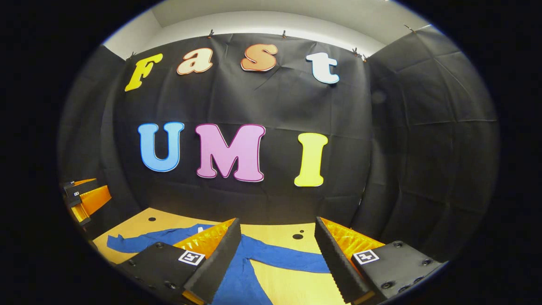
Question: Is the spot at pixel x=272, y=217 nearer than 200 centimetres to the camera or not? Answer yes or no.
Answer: yes

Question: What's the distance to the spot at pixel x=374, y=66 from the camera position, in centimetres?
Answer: 74.6 centimetres

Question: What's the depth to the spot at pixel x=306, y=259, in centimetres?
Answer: 47.7 centimetres

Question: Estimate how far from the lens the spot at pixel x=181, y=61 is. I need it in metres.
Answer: 0.646 metres

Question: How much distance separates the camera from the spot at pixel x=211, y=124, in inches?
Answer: 28.0 inches

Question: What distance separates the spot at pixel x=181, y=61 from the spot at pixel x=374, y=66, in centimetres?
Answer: 134.4 centimetres

